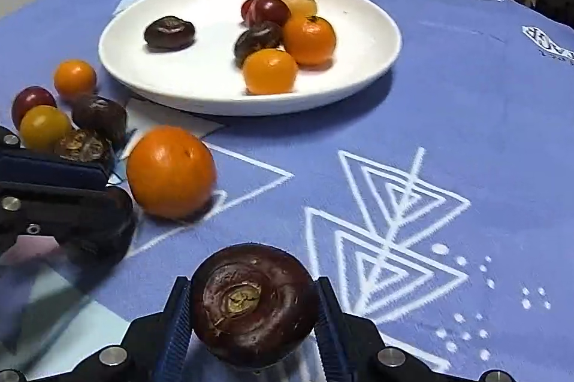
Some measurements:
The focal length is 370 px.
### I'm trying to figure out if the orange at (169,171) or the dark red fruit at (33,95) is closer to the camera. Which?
The orange

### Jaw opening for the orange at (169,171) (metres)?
About 0.045 metres

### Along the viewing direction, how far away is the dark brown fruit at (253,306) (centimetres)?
About 10.4 centimetres

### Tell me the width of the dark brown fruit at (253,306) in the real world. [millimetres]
About 38 millimetres

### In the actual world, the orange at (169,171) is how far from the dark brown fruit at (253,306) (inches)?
About 3.5 inches

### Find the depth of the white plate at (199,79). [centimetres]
About 27.1 centimetres

